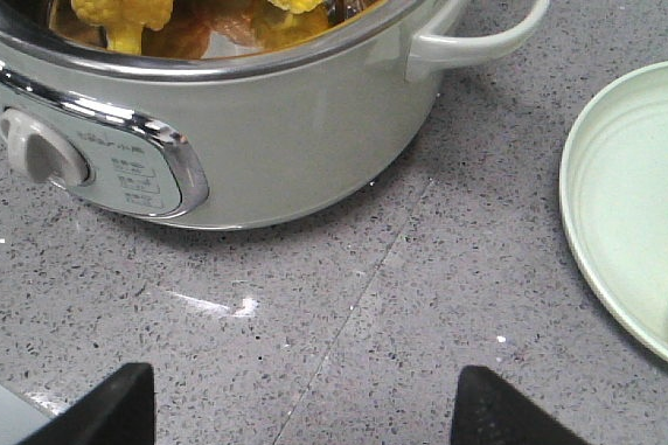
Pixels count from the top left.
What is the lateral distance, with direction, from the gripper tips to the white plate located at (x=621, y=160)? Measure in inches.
The horizontal offset in the image from the tool tip to the white plate located at (x=621, y=160) is 7.2 inches right.
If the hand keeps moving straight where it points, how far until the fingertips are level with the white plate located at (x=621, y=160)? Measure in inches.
Along the tool axis, the white plate located at (x=621, y=160) sits beyond the tool tip by 9.3 inches.
